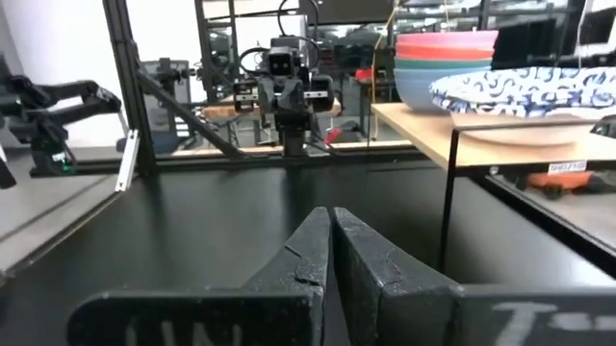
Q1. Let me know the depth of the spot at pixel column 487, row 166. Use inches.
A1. I'd say 10.7 inches.

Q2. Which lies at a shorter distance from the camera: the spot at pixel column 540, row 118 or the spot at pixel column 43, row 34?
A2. Closer: the spot at pixel column 540, row 118

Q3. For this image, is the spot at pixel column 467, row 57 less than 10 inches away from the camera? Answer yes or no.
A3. no

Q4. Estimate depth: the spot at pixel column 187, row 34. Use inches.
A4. It's about 130.4 inches away.

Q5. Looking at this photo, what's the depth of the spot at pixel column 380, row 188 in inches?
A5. 23.5 inches or so.

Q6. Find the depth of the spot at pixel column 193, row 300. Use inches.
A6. 1.4 inches from the camera.

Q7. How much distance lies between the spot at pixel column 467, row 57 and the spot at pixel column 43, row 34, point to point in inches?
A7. Estimated: 160.6 inches.

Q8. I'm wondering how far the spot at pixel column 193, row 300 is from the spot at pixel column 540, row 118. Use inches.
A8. Close to 13.0 inches.

